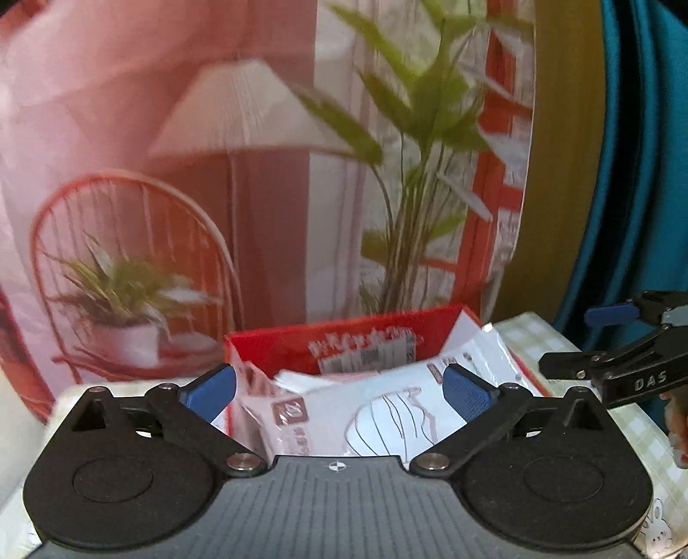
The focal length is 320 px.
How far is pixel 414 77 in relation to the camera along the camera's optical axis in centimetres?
37.7

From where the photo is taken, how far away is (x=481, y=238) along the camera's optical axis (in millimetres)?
522

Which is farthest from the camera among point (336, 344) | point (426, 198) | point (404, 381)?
point (426, 198)

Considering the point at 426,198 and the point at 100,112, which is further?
the point at 426,198

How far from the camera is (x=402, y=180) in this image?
18.03 inches

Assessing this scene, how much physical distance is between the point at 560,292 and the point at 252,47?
31.47 inches

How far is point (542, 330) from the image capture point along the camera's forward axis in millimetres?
551

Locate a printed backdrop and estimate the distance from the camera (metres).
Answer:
(215,172), 0.378 metres

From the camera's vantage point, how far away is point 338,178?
43.0cm

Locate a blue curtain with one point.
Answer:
(637, 172)

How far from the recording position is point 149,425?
8.0 cm

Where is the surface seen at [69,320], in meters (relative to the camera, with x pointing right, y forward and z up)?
(-0.478, 0.422, -0.052)

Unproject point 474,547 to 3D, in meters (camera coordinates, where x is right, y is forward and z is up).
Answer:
(0.022, 0.035, -0.041)

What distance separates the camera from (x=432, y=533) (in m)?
0.040

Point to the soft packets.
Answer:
(344, 413)

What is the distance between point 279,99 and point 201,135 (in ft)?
0.358

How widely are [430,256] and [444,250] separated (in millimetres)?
29

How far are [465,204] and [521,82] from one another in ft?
0.819

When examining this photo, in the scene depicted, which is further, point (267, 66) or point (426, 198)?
point (426, 198)

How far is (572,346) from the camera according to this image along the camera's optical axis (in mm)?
488
